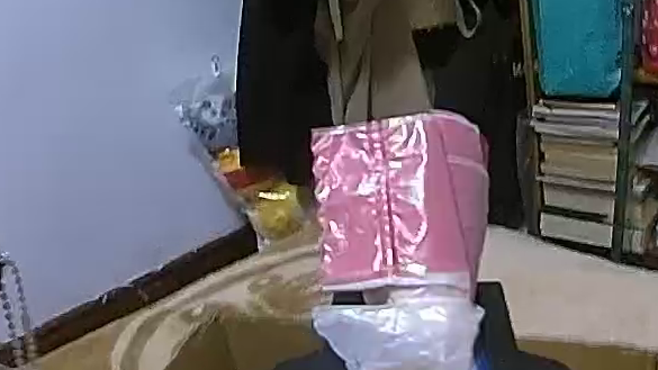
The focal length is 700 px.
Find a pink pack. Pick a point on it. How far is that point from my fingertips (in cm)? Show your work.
Where the fingertips would meet: at (423, 316), depth: about 12.9 cm
Pink pack: at (397, 187), depth: about 10.9 cm
Ahead = object depth - fingertip depth = 10.9 - 12.9 = -2.0 cm
Right of the fingertips: about -0.4 cm
Down from the fingertips: about -2.7 cm
Straight-line distance = sqrt(ahead^2 + right^2 + down^2) = sqrt((-2.0)^2 + (-0.4)^2 + (-2.7)^2) = 3.4 cm
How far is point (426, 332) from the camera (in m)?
0.10
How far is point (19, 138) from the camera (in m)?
1.13
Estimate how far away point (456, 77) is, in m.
1.31
